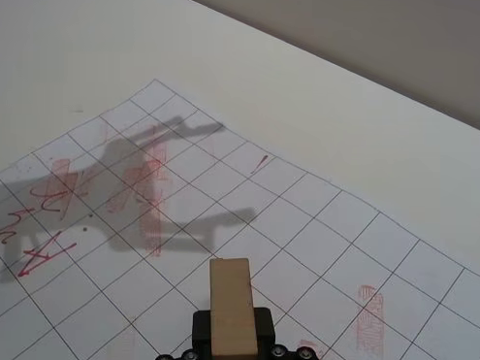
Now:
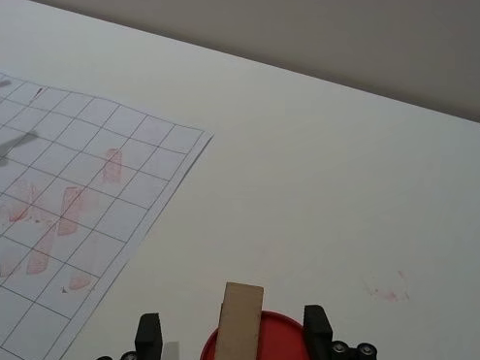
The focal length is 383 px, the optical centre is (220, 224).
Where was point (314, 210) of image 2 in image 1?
out of view
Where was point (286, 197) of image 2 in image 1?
out of view
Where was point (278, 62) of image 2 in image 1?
out of view
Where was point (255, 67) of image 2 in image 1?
out of view
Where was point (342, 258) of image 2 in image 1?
out of view
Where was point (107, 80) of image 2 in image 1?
[360, 167]
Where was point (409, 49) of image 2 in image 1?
out of view
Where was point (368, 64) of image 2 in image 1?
out of view
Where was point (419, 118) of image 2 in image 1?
out of view
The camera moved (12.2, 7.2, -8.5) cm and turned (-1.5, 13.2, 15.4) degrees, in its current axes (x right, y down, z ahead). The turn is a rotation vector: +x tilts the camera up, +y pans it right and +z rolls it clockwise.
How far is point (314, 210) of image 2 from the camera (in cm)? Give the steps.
In image 1: out of view, so can't triangulate
Depth ≈ 27.2 cm
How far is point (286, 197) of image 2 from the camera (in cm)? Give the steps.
In image 1: out of view, so can't triangulate
Depth ≈ 27.8 cm
